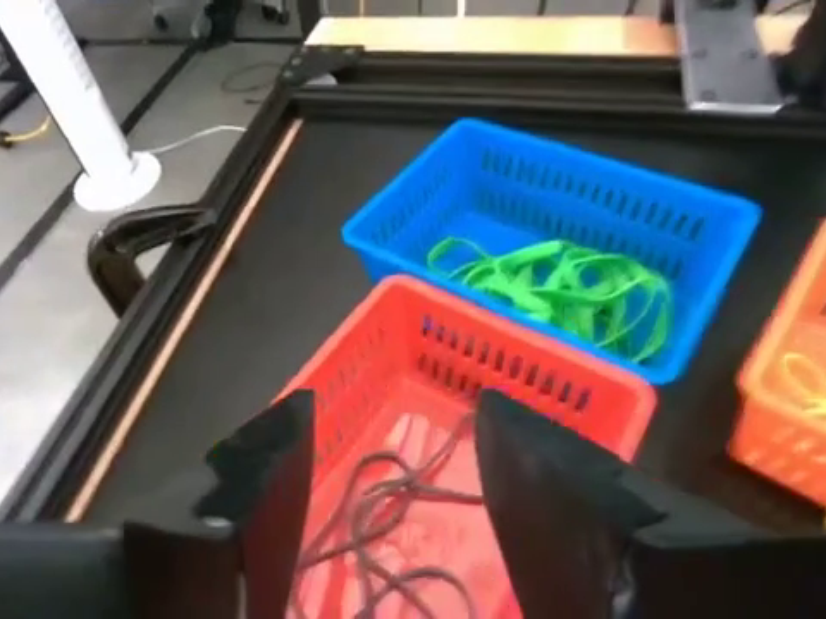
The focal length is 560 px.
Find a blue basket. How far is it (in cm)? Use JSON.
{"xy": [499, 188], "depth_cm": 31.8}
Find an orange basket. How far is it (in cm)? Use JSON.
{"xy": [813, 439], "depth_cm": 18.4}
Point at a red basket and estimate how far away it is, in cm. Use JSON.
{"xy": [422, 349], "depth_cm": 25.7}
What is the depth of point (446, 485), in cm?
23.6
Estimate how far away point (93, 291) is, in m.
1.51
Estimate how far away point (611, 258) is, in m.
0.27
